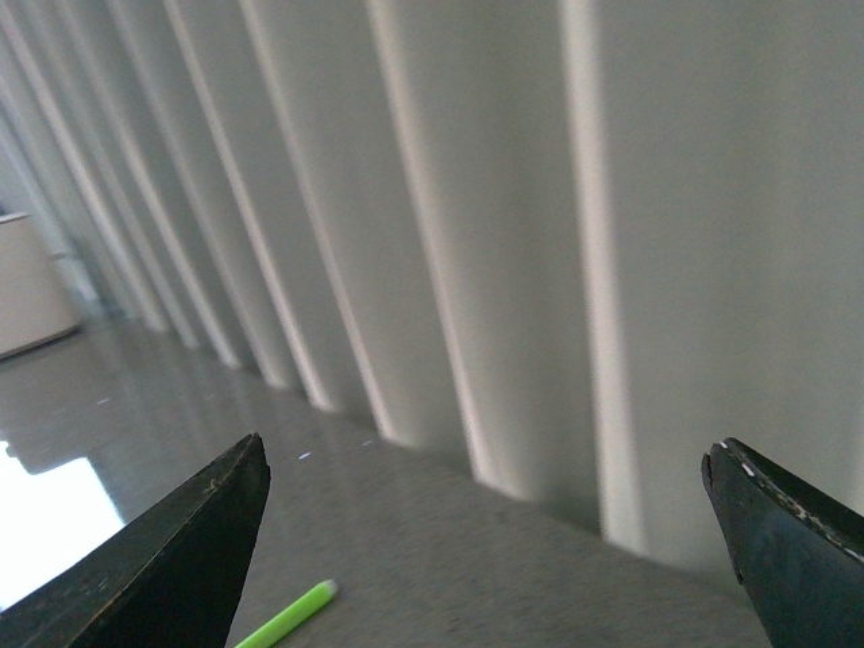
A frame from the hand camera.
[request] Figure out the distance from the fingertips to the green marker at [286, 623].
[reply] approximately 404 mm
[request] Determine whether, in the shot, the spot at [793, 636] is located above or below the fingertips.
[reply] below
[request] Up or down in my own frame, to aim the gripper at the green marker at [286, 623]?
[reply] down
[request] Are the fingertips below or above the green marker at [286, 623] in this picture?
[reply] above
